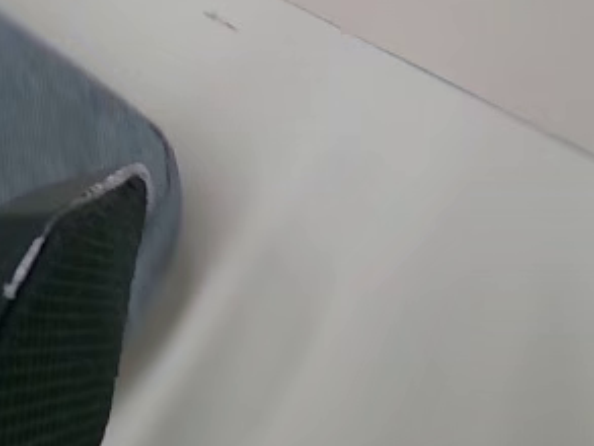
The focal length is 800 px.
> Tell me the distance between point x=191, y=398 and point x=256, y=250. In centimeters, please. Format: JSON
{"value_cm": 4.0}
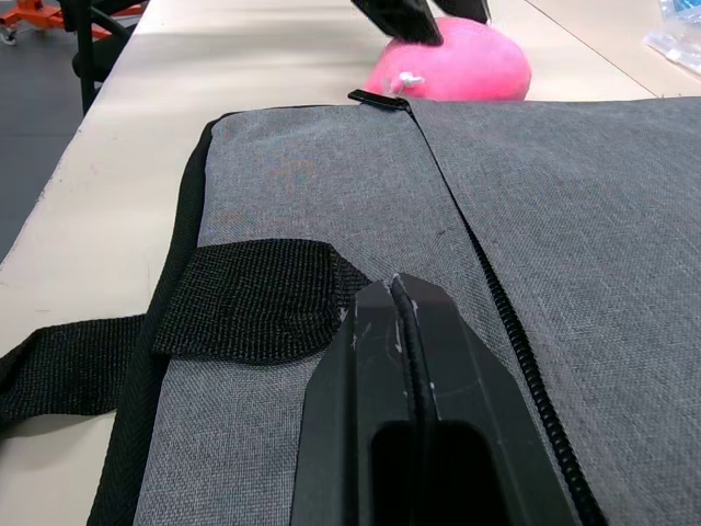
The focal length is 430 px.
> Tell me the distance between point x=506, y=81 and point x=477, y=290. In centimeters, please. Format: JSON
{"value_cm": 16.0}
